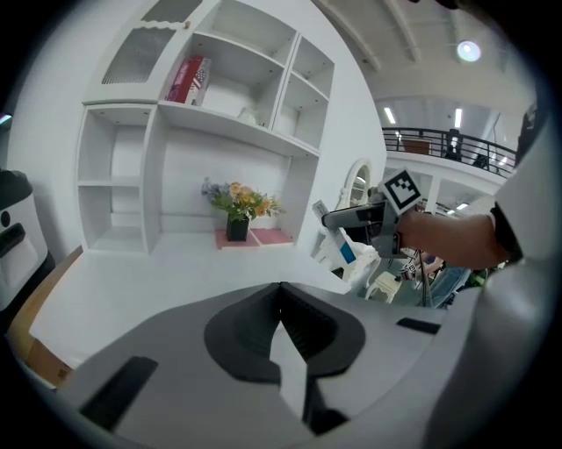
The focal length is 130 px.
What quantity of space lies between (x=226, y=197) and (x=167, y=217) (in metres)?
0.33

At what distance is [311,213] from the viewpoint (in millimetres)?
1110

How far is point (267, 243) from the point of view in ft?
2.24

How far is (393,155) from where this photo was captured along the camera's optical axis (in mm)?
2945

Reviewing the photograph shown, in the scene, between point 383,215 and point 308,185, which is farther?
point 308,185

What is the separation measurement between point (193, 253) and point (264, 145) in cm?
61.8

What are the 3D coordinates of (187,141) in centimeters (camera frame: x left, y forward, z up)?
(43.0, 48.9, 37.5)

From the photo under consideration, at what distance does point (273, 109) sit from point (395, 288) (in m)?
1.80

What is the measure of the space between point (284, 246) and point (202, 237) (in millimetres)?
429

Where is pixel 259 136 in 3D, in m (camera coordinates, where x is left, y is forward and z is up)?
(0.087, 0.509, 0.369)

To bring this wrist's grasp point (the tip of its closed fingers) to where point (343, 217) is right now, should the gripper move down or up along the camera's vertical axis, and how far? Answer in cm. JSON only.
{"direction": "up", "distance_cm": 6.0}

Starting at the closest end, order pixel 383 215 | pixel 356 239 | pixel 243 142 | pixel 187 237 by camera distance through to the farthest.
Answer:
pixel 383 215, pixel 356 239, pixel 187 237, pixel 243 142

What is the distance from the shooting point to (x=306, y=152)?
1.961ft

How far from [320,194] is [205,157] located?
88.8 cm

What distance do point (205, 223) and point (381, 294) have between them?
2.13 metres

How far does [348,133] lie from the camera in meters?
1.06

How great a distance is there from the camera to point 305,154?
65.3cm

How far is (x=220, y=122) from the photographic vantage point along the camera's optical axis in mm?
398

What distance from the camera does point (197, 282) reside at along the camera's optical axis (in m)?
0.34

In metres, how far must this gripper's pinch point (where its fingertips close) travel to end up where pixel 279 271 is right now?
0.42

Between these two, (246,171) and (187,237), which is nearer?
(187,237)

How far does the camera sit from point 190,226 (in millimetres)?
608

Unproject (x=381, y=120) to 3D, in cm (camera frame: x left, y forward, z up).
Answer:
(-331.0, 302.4, 329.9)

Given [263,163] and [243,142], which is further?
[263,163]

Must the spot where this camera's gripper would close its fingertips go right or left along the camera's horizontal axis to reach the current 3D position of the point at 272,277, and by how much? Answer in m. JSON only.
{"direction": "left", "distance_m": 0.033}

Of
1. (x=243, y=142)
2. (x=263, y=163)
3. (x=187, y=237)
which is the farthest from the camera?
(x=263, y=163)

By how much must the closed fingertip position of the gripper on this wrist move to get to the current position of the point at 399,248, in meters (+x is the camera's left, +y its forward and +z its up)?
(-0.213, 0.084, 0.003)
